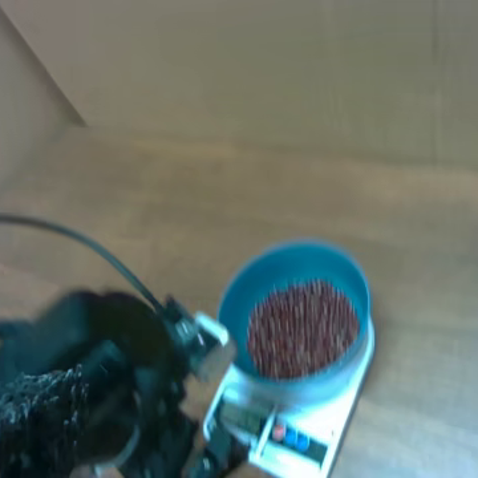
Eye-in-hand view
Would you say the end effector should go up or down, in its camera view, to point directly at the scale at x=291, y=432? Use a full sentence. As shown by the wrist cam, the gripper reaches the scale at x=291, y=432 in aim by moving down.
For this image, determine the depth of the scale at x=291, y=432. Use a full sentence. The scale at x=291, y=432 lies at roughly 18.1 inches from the camera.
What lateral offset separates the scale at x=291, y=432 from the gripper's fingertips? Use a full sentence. Lining my fingers up with the scale at x=291, y=432 takes a sideways move of 0.3 inches left.
